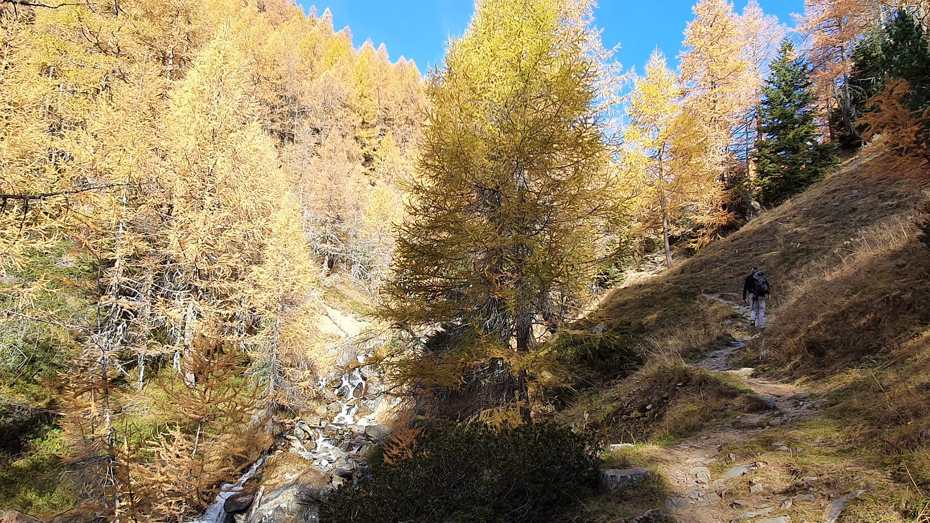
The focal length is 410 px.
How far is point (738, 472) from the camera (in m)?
4.217
